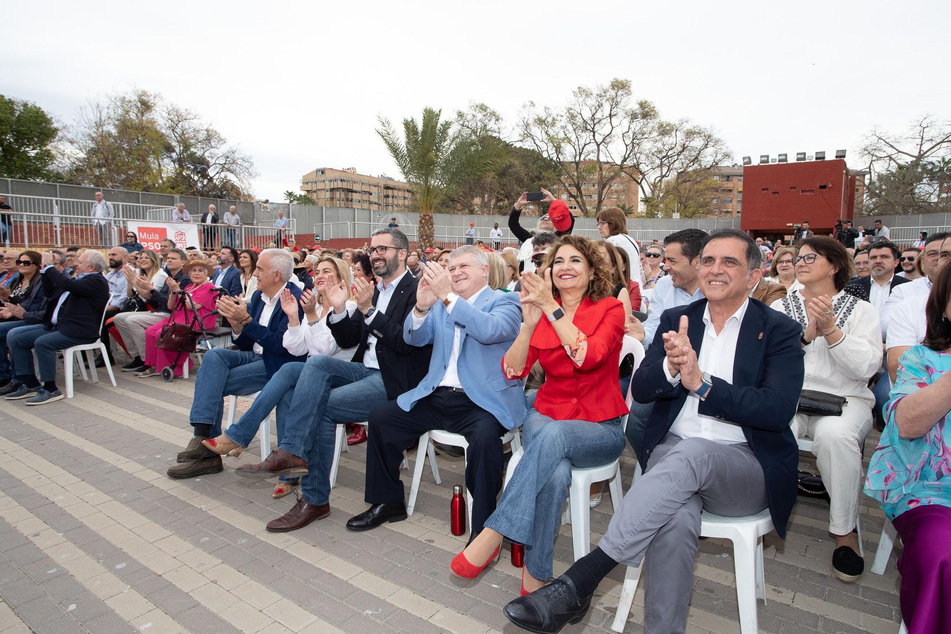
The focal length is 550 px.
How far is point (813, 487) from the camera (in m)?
3.67
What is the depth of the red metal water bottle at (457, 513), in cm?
313.9
